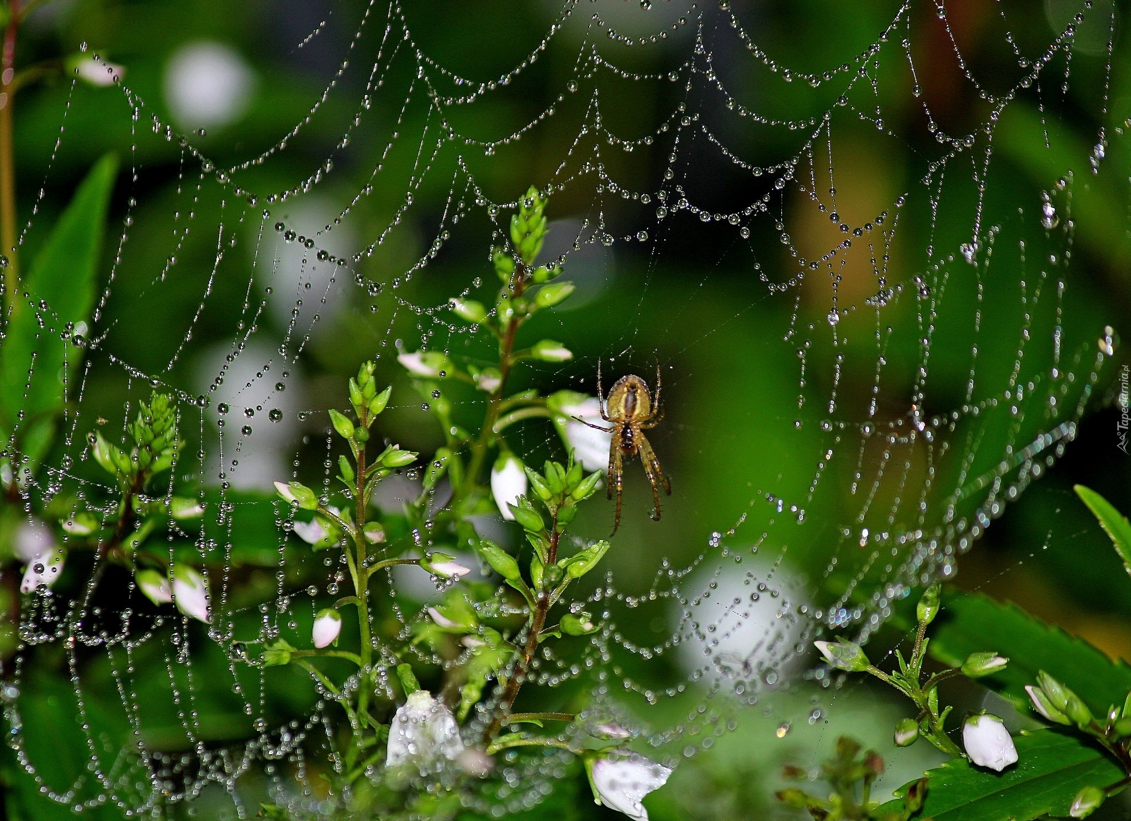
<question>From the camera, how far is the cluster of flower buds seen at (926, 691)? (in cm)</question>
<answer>13.3 centimeters.</answer>
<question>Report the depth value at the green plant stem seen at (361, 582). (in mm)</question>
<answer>137 millimeters.</answer>
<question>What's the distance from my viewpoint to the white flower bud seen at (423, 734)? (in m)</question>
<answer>0.133 meters.</answer>
